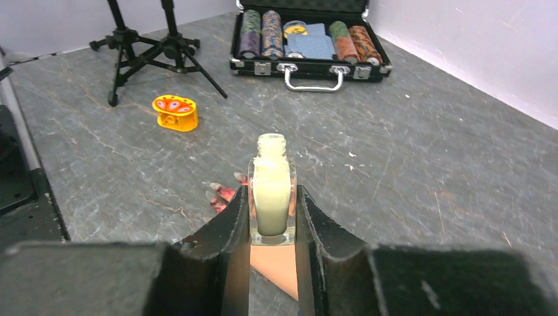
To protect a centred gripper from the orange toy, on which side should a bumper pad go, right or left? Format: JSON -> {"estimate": "left"}
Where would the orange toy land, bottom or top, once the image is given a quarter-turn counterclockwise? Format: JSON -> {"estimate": "bottom"}
